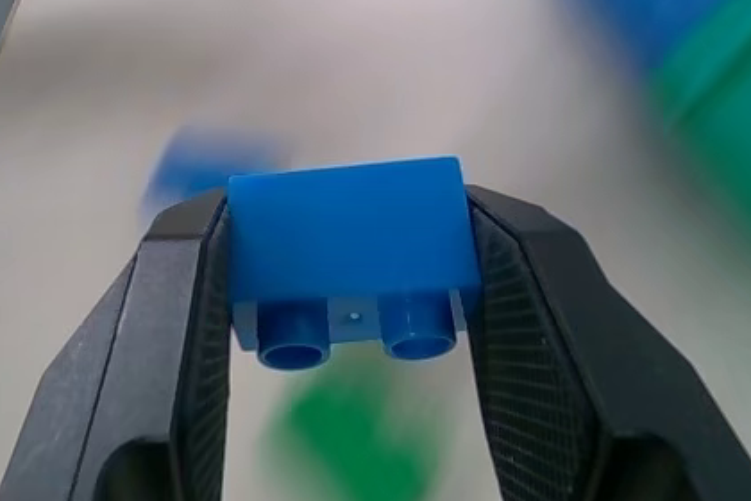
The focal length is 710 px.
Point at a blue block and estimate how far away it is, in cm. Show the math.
Pixel: (349, 247)
Edge pixels: (345, 166), (359, 341)
Size in the image = sqrt((359 - 345)**2 + (341 - 166)**2) = 176 px
True size ~ 2.4 cm
Depth = focal length * true size / size in the image = 710 * 2.4 / 176 = 9.7 cm
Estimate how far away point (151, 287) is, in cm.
7.1
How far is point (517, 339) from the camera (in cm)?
7.3
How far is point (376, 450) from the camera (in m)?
0.15
